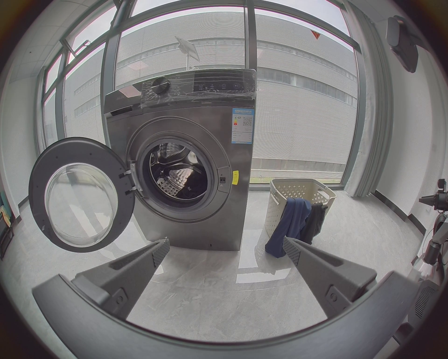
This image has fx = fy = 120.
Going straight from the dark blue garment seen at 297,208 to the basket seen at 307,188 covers 38 centimetres.
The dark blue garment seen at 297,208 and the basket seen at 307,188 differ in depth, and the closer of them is the dark blue garment.
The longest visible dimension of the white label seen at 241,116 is 11 centimetres.
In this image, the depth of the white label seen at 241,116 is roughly 34 centimetres.
